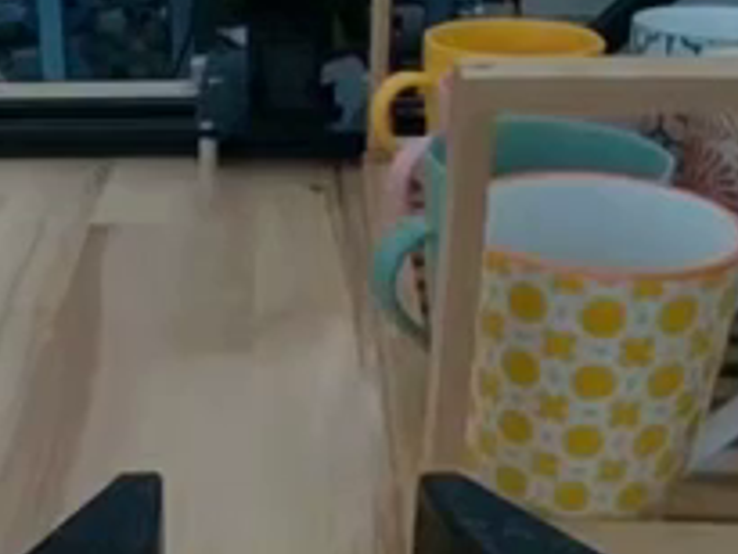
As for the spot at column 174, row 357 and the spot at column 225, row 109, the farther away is the spot at column 225, row 109.
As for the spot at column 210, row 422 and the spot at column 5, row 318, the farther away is the spot at column 5, row 318.
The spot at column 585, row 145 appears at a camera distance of 48 cm.
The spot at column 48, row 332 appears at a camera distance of 52 cm.
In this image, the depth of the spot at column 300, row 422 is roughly 46 cm.
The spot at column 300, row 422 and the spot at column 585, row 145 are 16 cm apart.
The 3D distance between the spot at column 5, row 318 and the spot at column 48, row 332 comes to 3 cm.
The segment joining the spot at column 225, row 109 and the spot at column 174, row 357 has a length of 28 cm.
